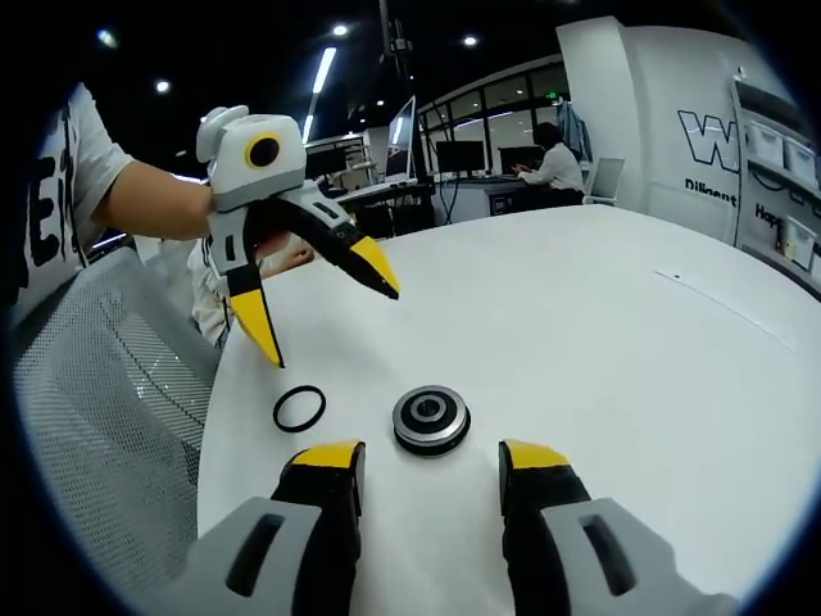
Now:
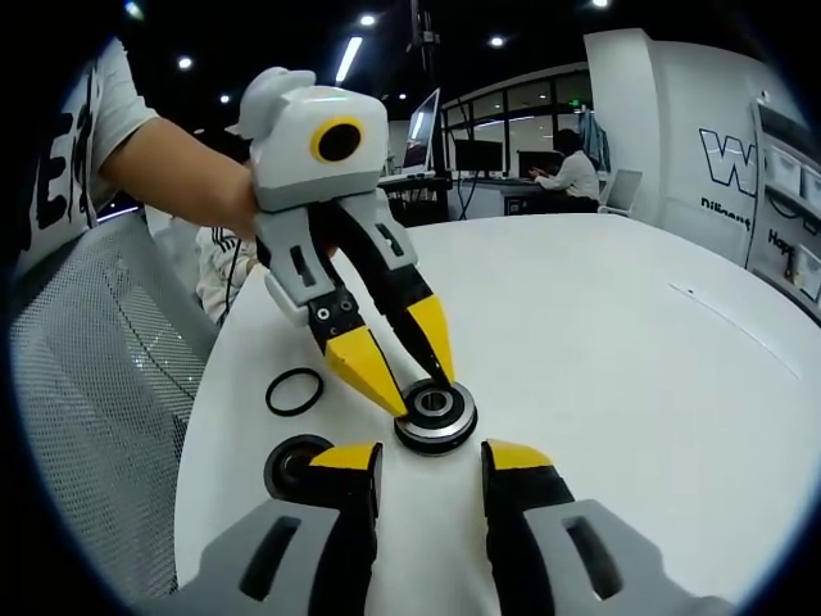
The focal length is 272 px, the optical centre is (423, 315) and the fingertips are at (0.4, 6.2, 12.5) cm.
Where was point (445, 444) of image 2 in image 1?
[440, 446]
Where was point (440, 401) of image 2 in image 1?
[434, 406]
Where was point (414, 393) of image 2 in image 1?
[410, 401]
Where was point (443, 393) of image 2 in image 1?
[436, 399]
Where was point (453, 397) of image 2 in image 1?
[446, 402]
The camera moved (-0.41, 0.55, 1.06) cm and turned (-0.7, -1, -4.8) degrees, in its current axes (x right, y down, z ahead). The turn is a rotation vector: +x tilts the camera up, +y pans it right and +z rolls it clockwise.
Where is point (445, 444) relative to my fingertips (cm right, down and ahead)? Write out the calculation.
Match in image 1: (440, 446)
Lens distortion: small
With the camera's turn undone = (440, 446) rotated by (0.7, 1, 4.8) degrees = (434, 443)
Disparity in x = 434 - 445 = -11 px
Pixels from centre = 434 - 423 = 11 px
Depth = (focal length × move right - pixels from centre × move ahead) / disparity = (272 × (-0.41) - 11 × 1.06) / (-11) = (-111.52 - 11.66) / (-11) = -123.18 / (-11) = 11.2 cm
Right of the camera ≈ 1.0 cm
Down from the camera ≈ 5.7 cm
Offset = (right, down, depth) - fingertips = (1.0, 5.7, 11.2) - (0.4, 6.2, 12.5) = (0.6, -0.5, -1.3) cm
Would closing now pinch that exact spot? yes
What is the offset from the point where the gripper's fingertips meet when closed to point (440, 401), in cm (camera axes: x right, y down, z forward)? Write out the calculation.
Match in image 1: (434, 406)
Lens distortion: small
With the camera's turn undone = (434, 406) rotated by (0.7, 1, 4.8) degrees = (431, 403)
Disparity in x = 431 - 440 = -9 px, too small to triangulate
Depth ≈ 13.2 cm
Right of the camera = (x - centre x) × depth / focal length = (440 - 423) × 13.2 / 272 = 0.8 cm
Down from the camera = (y - centre y) × depth / focal length = (401 - 315) × 13.2 / 272 = 4.2 cm
Offset = (right, down, depth) - fingertips = (0.8, 4.2, 13.2) - (0.4, 6.2, 12.5) = (0.4, -2.0, 0.7) cm
Would closing now pinch that exact spot? no
